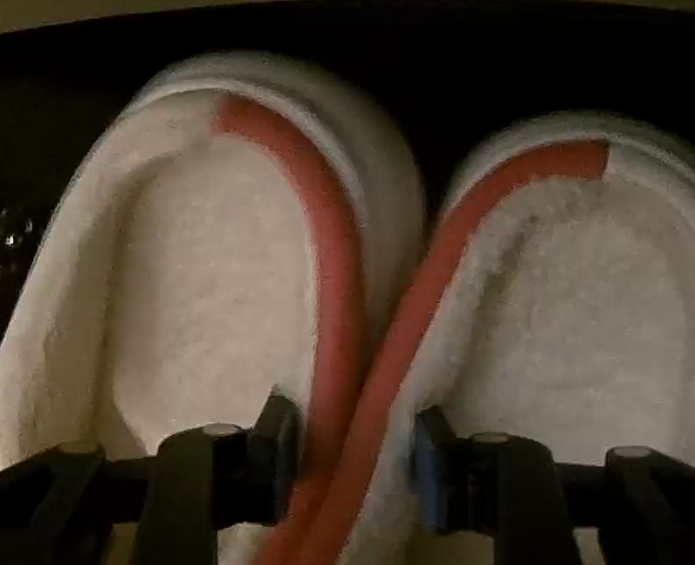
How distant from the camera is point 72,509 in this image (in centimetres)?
7.3

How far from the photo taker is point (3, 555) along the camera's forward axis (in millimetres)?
60

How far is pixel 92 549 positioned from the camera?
7.5cm

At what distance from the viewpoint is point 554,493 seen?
80 millimetres
